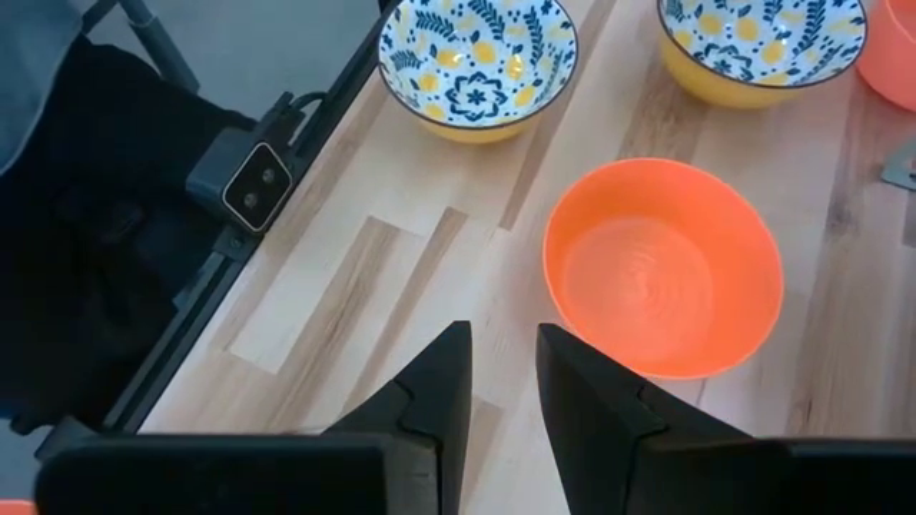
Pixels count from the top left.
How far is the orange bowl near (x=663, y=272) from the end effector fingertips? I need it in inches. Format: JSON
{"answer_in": 7.8}
